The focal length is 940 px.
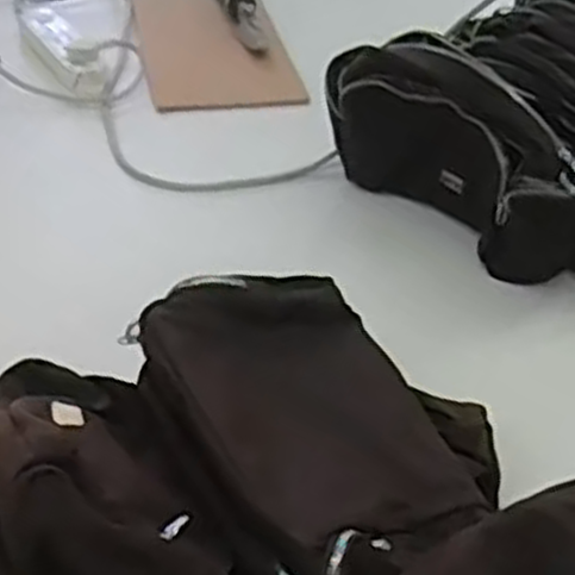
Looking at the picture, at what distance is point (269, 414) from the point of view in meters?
0.608

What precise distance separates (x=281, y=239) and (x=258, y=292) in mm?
263

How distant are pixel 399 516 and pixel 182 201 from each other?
53.4cm

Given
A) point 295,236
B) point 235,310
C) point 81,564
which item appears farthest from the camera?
point 295,236

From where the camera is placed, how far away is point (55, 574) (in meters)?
0.443

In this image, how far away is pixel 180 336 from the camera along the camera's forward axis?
0.635 meters

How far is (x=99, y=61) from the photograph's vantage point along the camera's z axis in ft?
3.836

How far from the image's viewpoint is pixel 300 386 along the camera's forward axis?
637 millimetres

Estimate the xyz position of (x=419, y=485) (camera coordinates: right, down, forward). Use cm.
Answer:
(8.3, 12.4, 58.9)

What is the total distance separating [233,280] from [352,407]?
13.8cm

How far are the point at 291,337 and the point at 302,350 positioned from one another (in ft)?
0.043

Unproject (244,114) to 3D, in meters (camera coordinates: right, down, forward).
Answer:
(-0.051, -0.202, 1.106)

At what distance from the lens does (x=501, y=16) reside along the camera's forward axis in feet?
3.371

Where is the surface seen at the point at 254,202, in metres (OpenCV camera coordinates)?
(-0.036, -0.089, 0.990)

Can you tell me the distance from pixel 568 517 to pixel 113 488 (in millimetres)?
252

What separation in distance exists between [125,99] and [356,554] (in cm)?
75.7

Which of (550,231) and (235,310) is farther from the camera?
(550,231)

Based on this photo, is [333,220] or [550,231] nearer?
[550,231]

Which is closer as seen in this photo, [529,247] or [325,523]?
[325,523]

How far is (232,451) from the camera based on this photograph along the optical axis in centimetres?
55.1

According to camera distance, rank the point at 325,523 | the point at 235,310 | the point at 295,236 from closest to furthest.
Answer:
the point at 325,523, the point at 235,310, the point at 295,236

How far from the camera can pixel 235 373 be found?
0.626 meters

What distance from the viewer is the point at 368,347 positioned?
2.245 ft
